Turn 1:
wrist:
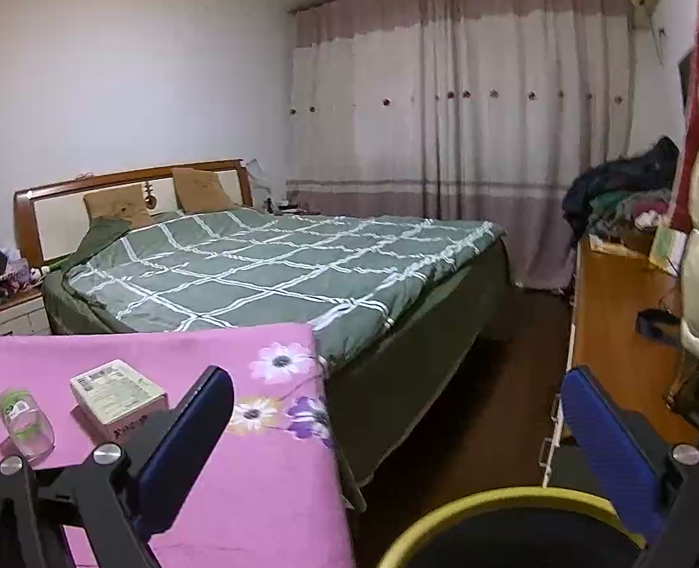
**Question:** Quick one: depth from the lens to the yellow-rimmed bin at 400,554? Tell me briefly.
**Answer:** Depth: 0.26 meters.

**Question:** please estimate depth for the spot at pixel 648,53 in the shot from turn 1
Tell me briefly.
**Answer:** 1.90 meters or so.

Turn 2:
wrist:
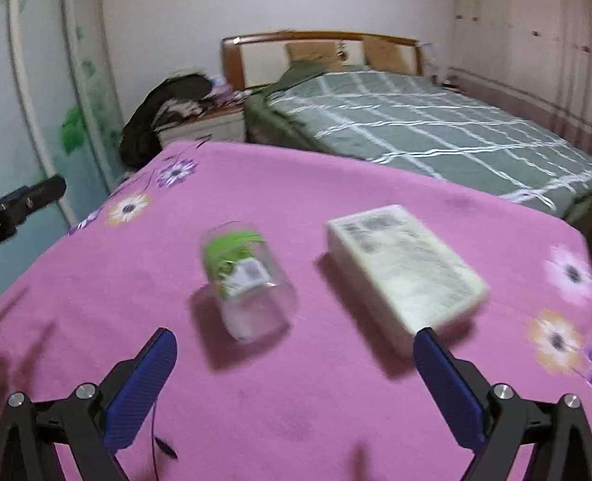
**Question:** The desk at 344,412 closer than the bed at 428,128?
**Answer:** Yes

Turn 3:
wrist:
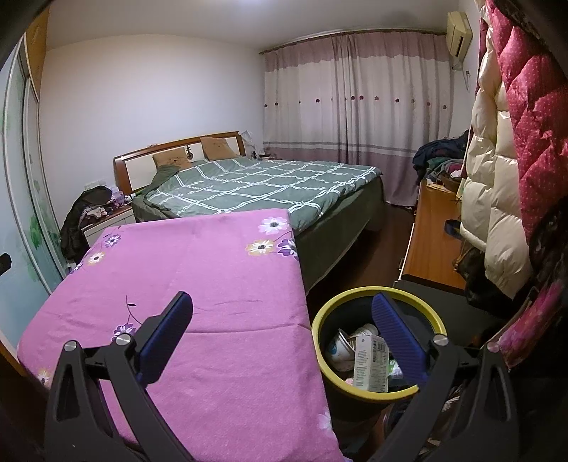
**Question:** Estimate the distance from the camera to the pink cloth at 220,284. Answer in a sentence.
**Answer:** It's roughly 0.37 meters from the lens.

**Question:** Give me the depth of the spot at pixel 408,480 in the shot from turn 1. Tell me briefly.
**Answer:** 1.22 meters or so.

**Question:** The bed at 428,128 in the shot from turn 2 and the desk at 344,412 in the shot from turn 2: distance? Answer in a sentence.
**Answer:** It's about 1.29 meters.

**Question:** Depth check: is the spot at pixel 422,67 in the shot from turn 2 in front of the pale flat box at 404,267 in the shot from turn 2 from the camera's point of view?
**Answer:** No

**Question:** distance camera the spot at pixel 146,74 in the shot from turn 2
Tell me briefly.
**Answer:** Approximately 1.70 meters.

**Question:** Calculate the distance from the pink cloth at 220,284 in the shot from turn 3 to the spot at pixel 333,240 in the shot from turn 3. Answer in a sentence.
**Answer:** It comes to 0.94 meters.

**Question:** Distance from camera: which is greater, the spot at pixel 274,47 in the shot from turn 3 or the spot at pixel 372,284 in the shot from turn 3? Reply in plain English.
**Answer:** The spot at pixel 274,47 in the shot from turn 3, by depth.

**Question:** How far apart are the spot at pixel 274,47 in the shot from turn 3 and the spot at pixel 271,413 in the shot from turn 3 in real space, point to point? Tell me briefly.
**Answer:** Straight line: 4.25 meters.

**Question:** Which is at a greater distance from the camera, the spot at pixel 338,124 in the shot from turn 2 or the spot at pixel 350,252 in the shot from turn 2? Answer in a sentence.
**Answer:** It's the spot at pixel 338,124 in the shot from turn 2.

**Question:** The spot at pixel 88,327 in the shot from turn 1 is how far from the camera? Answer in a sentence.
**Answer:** It's roughly 1.31 meters from the lens.

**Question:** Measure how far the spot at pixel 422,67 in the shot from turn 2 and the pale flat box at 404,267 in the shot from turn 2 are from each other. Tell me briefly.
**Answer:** Somewhere around 3.16 meters.

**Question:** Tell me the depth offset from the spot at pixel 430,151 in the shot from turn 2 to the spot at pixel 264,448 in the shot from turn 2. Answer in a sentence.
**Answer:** Depth difference is -0.76 meters.

